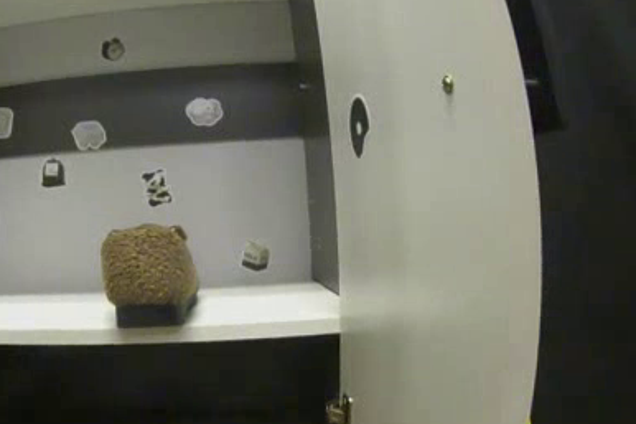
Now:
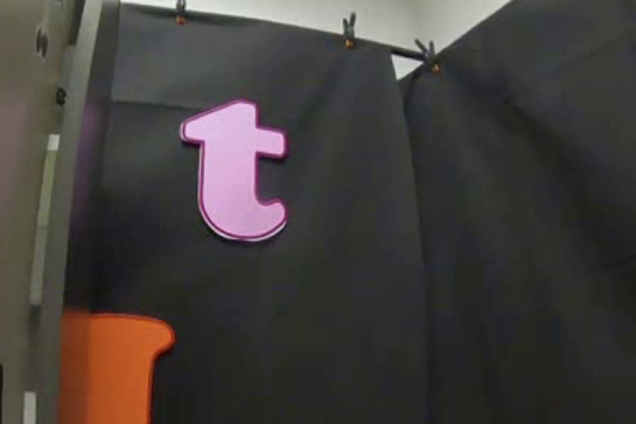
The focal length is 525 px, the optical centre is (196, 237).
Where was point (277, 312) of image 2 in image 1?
hidden
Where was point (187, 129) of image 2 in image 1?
out of view
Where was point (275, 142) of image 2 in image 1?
out of view
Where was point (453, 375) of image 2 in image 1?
[601, 140]
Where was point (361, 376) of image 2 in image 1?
hidden
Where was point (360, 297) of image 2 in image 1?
hidden
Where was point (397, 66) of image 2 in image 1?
out of view
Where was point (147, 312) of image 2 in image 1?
hidden
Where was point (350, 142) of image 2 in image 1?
out of view
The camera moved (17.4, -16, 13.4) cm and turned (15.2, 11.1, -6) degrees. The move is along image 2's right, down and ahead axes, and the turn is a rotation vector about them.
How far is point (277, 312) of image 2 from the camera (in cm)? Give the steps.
Same point in image 1: hidden, so can't triangulate
Estimated depth ≈ 77.8 cm
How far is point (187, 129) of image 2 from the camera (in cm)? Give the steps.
Same point in image 1: out of view, so can't triangulate
Estimated depth ≈ 85.3 cm
